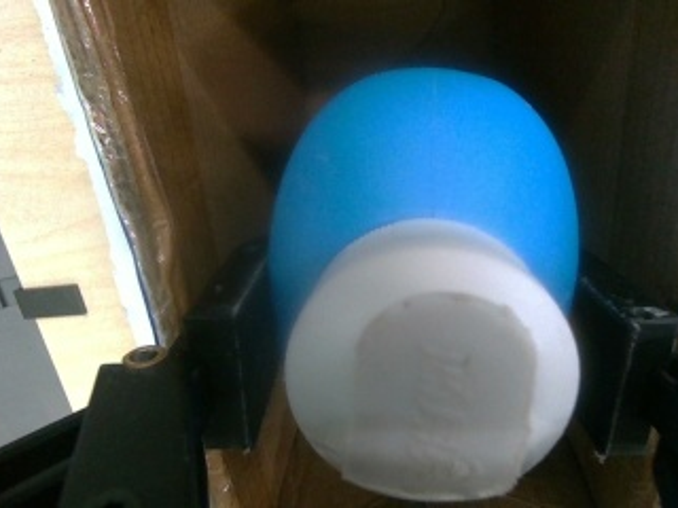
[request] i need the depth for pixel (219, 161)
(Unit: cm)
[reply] Approximately 11.3 cm.
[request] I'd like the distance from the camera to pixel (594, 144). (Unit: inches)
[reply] 4.4 in from the camera.
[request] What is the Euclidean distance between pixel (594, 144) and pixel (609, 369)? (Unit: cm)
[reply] 6.3 cm
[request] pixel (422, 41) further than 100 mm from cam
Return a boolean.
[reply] True
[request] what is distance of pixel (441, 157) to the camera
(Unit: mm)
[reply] About 71 mm.
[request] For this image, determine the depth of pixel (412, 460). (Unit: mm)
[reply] Approximately 65 mm.
